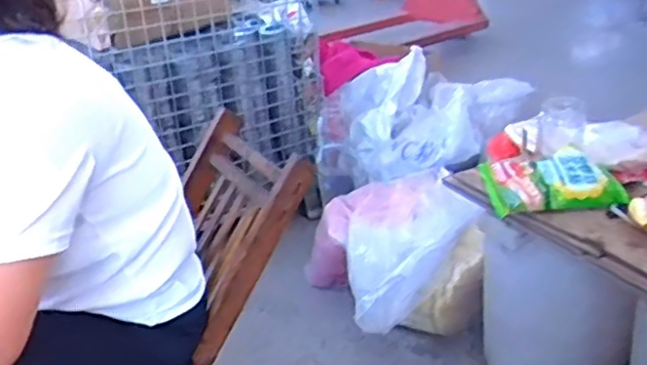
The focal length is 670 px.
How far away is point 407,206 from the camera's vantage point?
1.65 m

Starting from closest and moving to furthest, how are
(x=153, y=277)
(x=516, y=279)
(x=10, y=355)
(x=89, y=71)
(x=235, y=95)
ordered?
(x=10, y=355) → (x=89, y=71) → (x=153, y=277) → (x=516, y=279) → (x=235, y=95)

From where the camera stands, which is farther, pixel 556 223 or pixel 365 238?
pixel 365 238

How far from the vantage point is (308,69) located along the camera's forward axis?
6.328ft

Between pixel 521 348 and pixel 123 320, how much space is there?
792 millimetres

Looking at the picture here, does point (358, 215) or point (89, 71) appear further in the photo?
point (358, 215)

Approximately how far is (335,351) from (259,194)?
1.901 ft

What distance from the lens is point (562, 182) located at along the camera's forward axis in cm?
115.4

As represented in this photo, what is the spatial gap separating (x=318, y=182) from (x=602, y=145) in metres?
0.94

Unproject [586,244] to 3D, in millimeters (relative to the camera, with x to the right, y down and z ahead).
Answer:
(417, 98, 1064)

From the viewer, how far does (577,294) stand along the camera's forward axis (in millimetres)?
1246

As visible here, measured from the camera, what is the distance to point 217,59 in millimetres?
1814

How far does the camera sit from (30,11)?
779 mm

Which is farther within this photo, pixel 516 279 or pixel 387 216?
pixel 387 216

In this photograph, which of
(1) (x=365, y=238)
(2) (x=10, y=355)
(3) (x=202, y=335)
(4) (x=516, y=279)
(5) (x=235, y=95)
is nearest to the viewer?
(2) (x=10, y=355)

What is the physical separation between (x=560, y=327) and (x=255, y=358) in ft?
2.23

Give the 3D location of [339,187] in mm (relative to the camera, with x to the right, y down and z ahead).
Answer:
(47, 16, 1970)

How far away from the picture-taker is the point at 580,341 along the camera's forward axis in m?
1.29

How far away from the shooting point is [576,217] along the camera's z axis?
3.659 ft

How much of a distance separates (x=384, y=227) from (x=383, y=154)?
33.8cm

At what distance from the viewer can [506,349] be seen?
1345 millimetres

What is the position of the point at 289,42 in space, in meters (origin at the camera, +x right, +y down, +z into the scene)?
(-0.095, -0.394, 1.888)

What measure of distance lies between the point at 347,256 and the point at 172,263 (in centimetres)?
65.9
